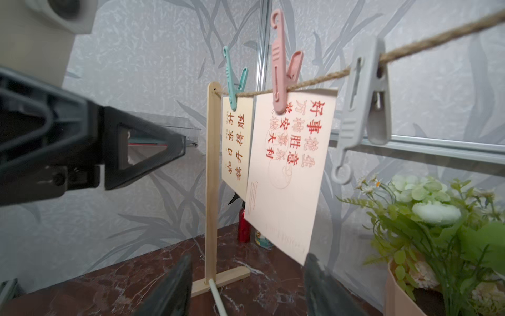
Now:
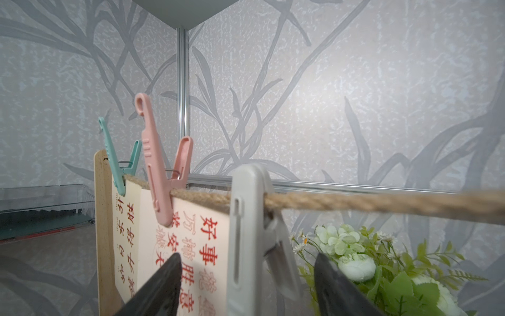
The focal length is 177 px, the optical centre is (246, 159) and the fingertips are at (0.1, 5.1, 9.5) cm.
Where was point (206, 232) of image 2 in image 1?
[314, 112]
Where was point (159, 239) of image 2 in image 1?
[272, 125]
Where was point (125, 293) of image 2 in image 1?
[232, 179]
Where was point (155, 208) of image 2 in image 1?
[276, 99]
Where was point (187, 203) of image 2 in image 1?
[299, 94]
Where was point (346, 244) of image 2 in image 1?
[427, 191]
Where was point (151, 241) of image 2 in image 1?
[264, 129]
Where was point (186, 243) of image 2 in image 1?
[296, 121]
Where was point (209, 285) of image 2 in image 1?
[312, 146]
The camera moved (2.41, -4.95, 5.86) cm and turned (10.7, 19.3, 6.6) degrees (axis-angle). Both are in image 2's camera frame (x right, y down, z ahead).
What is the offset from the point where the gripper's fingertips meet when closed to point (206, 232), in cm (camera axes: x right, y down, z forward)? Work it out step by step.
In image 1: (314, 112)
Lens distortion: small, but non-square pixels can throw off triangulation
Depth by eye ≈ 9.7 cm
Right of the camera ≈ -2.2 cm
Down from the camera ≈ 3.8 cm
Offset = (right, down, depth) − fingertips = (-2.2, 3.8, 9.7) − (0.1, 5.1, 9.5) = (-2.3, -1.3, 0.2) cm
Between the fingers? maybe
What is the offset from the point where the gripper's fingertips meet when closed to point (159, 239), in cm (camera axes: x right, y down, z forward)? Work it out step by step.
In image 1: (272, 125)
Lens distortion: small, but non-square pixels can throw off triangulation
Depth by eye ≈ 12.9 cm
Right of the camera ≈ -6.3 cm
Down from the camera ≈ 5.5 cm
Offset = (right, down, depth) − fingertips = (-6.3, 5.5, 12.9) − (0.1, 5.1, 9.5) = (-6.4, 0.4, 3.4) cm
Between the fingers? no
